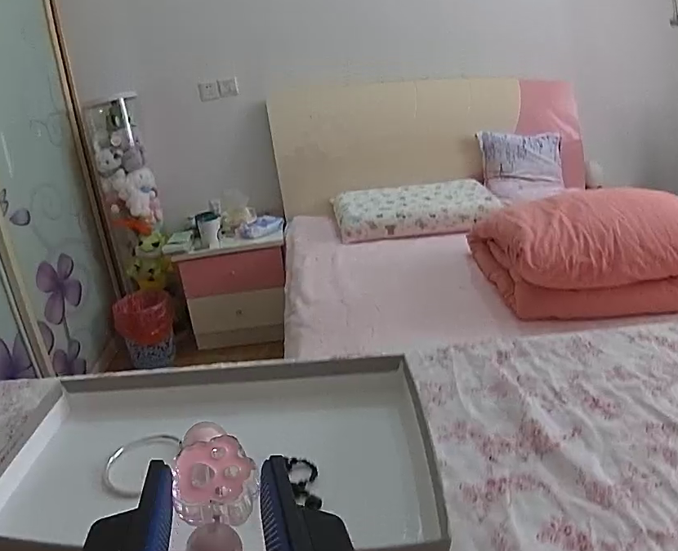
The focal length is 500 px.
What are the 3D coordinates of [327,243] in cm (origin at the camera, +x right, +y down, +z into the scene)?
(-3.9, -11.9, 188.8)

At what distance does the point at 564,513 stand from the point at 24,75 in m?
2.170

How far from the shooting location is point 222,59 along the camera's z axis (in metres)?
2.094

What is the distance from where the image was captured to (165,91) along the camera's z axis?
83.22 inches

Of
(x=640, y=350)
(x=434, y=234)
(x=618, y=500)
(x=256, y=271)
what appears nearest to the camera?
(x=618, y=500)

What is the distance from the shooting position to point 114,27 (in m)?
1.988

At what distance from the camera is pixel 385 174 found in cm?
223.2

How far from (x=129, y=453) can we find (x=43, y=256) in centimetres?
162.8

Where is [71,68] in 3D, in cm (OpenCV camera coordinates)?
(-119.2, -103.7, 201.7)

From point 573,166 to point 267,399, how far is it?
2264mm

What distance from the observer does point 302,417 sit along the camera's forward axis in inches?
15.73

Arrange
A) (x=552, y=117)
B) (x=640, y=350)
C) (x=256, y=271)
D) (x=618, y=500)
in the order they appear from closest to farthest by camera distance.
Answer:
(x=618, y=500) < (x=640, y=350) < (x=256, y=271) < (x=552, y=117)

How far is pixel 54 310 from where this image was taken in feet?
5.547

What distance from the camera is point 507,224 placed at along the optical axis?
4.299ft

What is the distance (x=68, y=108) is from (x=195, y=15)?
2.403 ft

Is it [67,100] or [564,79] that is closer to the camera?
[67,100]

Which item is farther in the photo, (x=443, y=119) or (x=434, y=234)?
(x=443, y=119)

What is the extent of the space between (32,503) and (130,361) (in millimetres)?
1932

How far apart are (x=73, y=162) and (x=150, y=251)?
0.566m

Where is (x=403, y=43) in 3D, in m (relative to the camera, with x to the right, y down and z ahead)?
(0.340, -1.056, 2.135)

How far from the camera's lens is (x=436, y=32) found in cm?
212.6

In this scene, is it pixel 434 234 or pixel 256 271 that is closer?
pixel 434 234

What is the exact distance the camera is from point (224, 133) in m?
2.201
